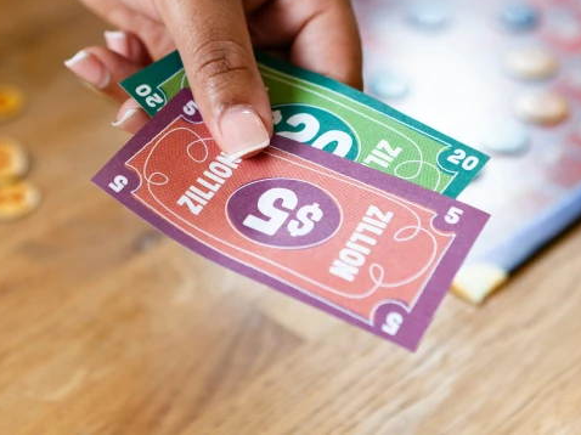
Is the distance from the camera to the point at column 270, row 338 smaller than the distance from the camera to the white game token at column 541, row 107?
Yes

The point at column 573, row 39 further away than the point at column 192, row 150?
Yes

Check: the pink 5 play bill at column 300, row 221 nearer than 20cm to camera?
No

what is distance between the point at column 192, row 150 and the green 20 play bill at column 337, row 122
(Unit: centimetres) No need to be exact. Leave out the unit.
4

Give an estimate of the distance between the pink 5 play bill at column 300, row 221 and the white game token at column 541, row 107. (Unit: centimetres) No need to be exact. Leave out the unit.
14

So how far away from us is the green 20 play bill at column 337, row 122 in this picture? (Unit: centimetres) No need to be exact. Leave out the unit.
38

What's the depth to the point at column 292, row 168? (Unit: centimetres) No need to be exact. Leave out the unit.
37

